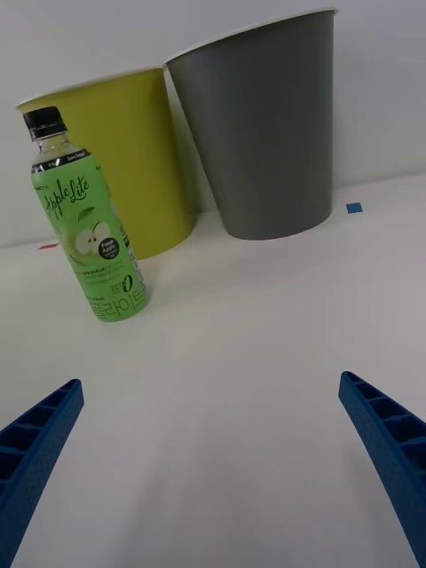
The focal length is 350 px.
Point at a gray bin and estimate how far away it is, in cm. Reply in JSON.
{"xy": [267, 133], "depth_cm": 38.9}
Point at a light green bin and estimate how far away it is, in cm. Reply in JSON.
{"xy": [133, 151], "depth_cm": 43.9}
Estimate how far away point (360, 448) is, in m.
0.19
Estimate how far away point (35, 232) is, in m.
0.74
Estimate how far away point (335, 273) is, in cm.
34.8
